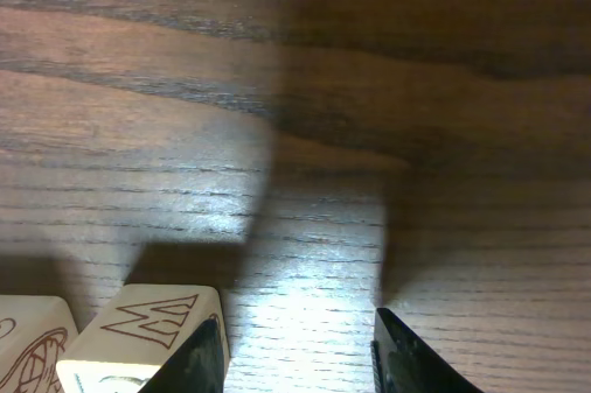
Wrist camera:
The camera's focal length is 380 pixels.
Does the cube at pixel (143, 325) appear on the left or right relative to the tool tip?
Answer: left
